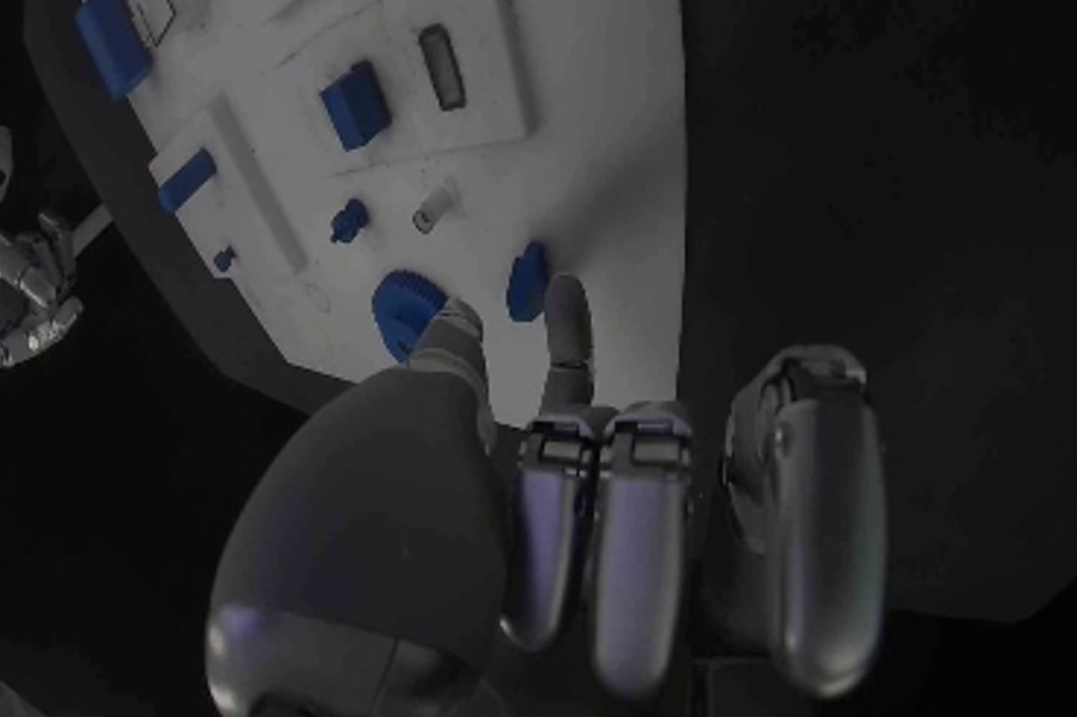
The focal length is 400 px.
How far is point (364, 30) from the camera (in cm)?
12.0
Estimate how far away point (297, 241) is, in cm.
24.3
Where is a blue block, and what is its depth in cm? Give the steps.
Pixel: (358, 109)
Endpoints: (344, 77), (371, 138)
Span in the image = √((371 − 344)² + (138 − 77)²) = 67 px
True span ≈ 2.1 cm
Distance = focal length × true span / span in the image = 400 × 2.1 / 67 = 12.5 cm
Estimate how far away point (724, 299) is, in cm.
14.5
